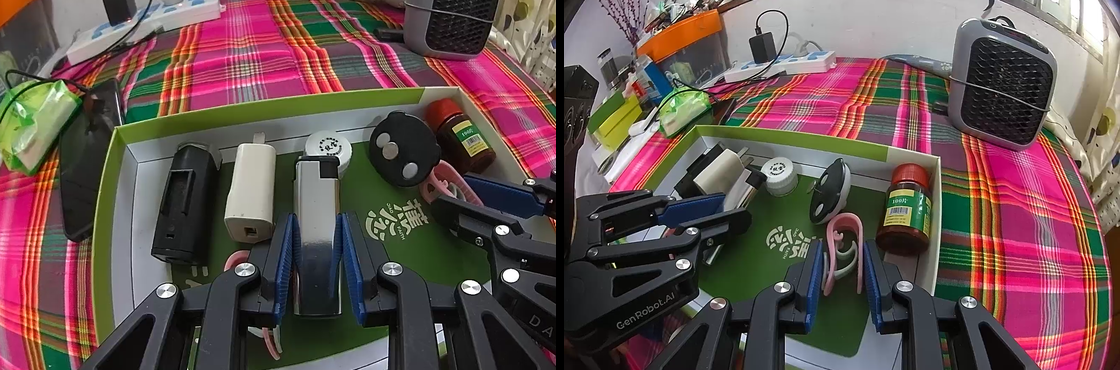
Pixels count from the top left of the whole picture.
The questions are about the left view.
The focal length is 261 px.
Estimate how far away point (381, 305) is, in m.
0.067
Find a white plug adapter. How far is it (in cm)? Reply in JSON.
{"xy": [250, 195], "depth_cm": 10.6}
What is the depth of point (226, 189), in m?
0.142
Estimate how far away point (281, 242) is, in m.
0.094
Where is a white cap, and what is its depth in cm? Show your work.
Position in the image: (327, 145)
Endpoints: (309, 136), (350, 162)
Size in the image = √((350 − 309)² + (162 − 136)²) = 49 px
Real size ≈ 2.7 cm
Distance from the camera = focal length × real size / size in the image = 261 × 2.7 / 49 = 14.4 cm
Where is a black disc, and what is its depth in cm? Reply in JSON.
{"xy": [402, 148], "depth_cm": 14.7}
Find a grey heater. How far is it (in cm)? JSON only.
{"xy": [455, 5], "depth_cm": 20.7}
